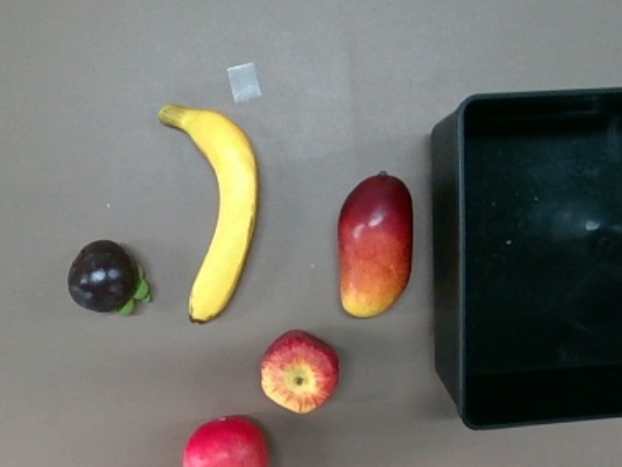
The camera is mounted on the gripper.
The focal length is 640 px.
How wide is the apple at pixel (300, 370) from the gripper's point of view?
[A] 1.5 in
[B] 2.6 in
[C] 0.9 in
B
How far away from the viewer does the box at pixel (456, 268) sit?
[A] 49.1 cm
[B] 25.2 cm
A
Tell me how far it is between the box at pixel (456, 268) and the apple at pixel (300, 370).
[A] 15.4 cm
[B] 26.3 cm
A
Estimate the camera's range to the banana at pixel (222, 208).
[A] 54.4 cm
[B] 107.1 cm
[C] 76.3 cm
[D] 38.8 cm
A
